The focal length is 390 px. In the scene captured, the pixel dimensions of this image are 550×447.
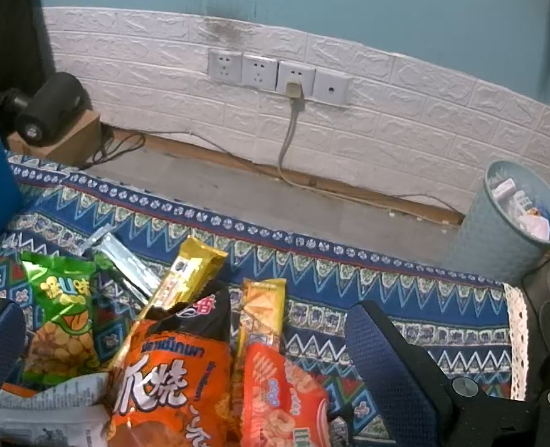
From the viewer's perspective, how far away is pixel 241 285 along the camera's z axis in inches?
15.58

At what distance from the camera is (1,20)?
68.0 cm

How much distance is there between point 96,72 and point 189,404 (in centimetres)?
98.6

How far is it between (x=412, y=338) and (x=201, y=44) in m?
0.760

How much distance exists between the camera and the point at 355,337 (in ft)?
0.368

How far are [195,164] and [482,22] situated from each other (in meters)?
0.814

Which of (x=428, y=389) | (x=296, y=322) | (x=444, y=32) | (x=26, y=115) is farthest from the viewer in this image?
(x=26, y=115)

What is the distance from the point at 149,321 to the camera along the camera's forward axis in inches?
11.59

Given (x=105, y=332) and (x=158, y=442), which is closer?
(x=158, y=442)

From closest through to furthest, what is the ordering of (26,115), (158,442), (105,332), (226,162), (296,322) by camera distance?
(158,442) → (105,332) → (296,322) → (26,115) → (226,162)

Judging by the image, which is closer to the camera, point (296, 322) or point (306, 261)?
point (296, 322)

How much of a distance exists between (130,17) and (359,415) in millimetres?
928

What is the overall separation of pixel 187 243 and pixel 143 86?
0.746m

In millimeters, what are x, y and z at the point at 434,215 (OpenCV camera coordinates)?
(445, -16, 1010)

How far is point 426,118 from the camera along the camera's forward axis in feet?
2.715

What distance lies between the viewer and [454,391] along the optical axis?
75mm

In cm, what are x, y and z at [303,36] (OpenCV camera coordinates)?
(7.5, -39.4, 76.2)

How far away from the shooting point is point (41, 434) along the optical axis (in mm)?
210

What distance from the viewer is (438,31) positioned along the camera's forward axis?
26.74 inches

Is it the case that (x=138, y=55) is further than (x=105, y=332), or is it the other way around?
(x=138, y=55)

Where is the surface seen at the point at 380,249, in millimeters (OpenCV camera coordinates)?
(265, 65, 943)

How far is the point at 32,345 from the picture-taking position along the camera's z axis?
266 millimetres

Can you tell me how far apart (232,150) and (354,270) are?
0.700m
